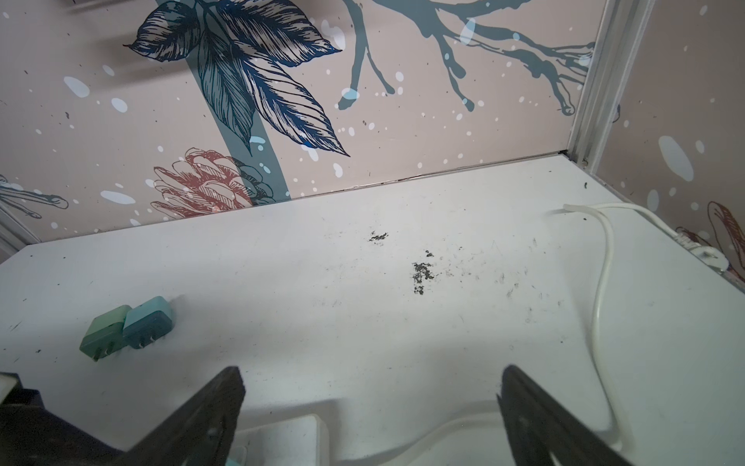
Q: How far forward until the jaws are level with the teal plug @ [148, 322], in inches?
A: 6.6 in from the fingertips.
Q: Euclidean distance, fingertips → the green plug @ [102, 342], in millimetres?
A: I'd put it at 381 mm.
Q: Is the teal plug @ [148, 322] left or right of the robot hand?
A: I'd say left.
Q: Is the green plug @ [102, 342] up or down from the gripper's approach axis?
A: Shift down.
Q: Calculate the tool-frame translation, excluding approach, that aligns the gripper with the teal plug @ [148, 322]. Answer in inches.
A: It's 10.1 in left and 5.6 in down in the gripper's frame.
